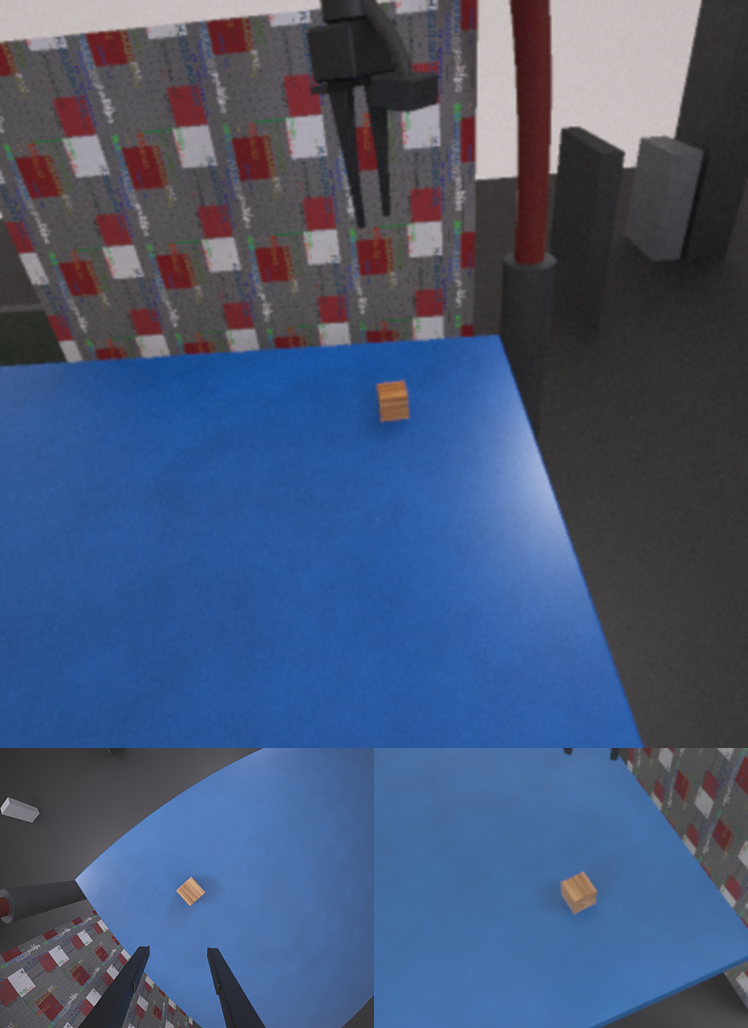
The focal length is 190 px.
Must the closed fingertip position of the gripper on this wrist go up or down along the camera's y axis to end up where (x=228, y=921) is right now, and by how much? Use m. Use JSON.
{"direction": "down", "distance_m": 0.024}

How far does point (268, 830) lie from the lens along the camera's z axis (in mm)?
318

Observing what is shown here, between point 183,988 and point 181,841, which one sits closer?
point 181,841

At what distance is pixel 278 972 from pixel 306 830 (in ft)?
0.994

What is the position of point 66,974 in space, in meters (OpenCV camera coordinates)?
(-0.406, 0.291, 0.496)

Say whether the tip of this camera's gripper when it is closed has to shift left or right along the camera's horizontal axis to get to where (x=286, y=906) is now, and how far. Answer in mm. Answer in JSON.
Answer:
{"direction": "right", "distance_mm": 200}

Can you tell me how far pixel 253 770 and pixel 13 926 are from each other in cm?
208.9

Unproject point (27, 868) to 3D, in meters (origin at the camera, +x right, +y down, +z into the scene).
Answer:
(-1.335, -0.163, 1.171)

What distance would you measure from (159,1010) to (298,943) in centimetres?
78.6

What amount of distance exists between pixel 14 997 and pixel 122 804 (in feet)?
3.970

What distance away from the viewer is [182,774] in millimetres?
1118

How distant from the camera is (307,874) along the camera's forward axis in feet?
1.068

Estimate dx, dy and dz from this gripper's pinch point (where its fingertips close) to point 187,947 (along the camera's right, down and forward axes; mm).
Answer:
(5, 73, 232)

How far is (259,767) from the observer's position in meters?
0.306

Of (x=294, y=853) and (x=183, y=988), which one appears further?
(x=183, y=988)

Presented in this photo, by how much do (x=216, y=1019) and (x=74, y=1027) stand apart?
1.345ft

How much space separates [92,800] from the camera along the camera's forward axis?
113.0cm

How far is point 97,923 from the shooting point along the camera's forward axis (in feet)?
2.881

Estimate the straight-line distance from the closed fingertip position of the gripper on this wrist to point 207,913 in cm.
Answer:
23.0

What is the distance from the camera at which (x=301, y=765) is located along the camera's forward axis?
30.3cm

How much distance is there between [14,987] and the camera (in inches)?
11.35

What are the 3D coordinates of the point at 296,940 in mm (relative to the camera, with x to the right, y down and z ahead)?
(230, 111, 338)

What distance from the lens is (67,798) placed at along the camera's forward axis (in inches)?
44.28

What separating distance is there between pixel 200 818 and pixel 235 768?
0.436ft
